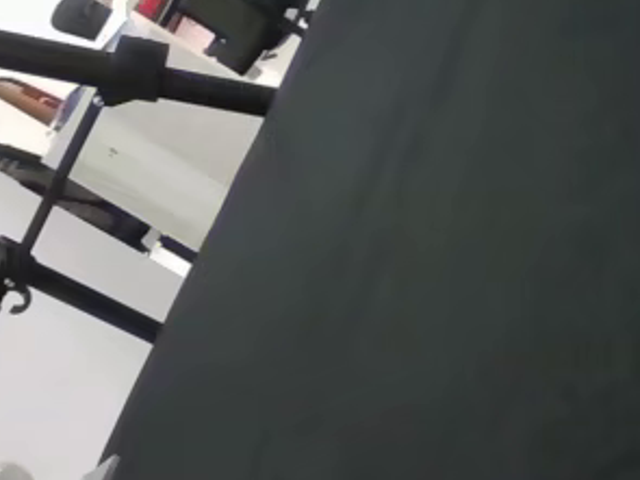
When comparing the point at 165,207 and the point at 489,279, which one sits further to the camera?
the point at 165,207

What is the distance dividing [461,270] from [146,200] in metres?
2.439

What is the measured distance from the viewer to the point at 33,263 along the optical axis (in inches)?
34.48

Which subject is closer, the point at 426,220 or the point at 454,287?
the point at 454,287

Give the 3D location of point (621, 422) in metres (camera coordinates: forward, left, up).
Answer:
(0.222, -0.050, -0.030)

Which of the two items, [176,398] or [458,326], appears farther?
[176,398]

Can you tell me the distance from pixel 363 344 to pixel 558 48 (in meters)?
0.094

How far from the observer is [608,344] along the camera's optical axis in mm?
239

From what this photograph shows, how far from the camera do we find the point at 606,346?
0.240 meters

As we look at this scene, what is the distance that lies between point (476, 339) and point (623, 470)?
3.22 inches

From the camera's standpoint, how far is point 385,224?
15.72 inches

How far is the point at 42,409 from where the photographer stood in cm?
202.5

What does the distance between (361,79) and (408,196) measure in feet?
0.511

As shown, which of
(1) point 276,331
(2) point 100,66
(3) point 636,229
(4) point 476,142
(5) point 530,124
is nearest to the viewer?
(3) point 636,229

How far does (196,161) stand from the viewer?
2.642m

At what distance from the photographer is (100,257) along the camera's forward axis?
2560mm

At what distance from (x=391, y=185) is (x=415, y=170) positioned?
16 millimetres

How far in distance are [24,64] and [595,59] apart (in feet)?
1.608

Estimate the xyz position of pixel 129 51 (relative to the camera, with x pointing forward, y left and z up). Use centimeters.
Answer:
(74.6, 10.8, 10.8)

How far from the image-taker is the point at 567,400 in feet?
0.794

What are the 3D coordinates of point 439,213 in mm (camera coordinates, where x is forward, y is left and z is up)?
(360, -32, 7)

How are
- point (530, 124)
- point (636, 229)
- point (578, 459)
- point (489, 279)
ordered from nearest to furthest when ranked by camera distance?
point (578, 459) → point (636, 229) → point (489, 279) → point (530, 124)

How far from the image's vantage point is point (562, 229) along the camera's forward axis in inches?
11.19
